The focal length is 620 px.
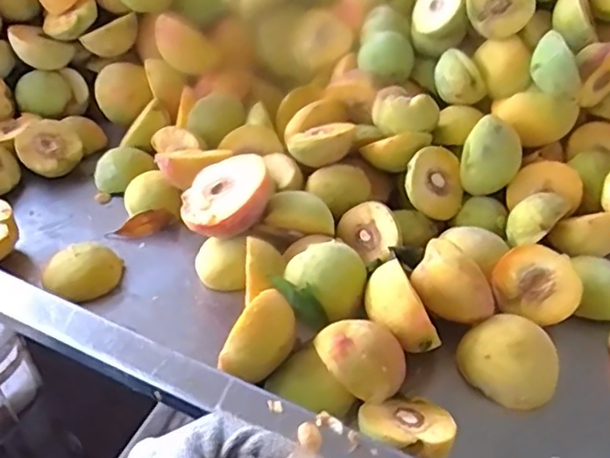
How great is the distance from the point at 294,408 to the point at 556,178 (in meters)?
0.310

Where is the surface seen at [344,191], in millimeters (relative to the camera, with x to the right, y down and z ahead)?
(33, -31, 511)

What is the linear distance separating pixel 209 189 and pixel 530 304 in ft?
0.835

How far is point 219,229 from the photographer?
1.513 feet

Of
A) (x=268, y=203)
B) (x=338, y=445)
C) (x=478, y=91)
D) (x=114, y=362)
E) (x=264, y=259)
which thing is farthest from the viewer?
(x=478, y=91)

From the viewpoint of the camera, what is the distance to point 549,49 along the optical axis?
51.2 cm

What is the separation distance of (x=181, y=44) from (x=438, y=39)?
261 millimetres

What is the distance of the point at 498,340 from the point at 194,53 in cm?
43.3

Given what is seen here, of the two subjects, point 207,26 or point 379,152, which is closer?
point 379,152

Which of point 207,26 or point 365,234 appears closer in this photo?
point 365,234

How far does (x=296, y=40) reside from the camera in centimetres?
61.0

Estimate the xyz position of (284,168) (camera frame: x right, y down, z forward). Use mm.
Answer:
(-18, -52, 534)

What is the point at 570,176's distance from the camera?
519mm

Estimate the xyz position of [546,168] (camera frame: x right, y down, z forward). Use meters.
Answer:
(0.203, -0.051, 0.522)

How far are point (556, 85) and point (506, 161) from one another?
7.4 centimetres

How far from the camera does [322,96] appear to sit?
574 mm

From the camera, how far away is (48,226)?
0.571 meters

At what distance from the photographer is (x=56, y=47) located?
2.148 feet

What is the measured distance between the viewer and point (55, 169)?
0.615 meters

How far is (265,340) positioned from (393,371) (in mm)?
82

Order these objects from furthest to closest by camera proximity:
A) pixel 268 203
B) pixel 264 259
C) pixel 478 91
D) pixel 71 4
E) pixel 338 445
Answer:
pixel 71 4, pixel 478 91, pixel 268 203, pixel 264 259, pixel 338 445

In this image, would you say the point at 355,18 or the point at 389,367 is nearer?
the point at 389,367

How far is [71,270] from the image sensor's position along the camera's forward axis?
19.31 inches
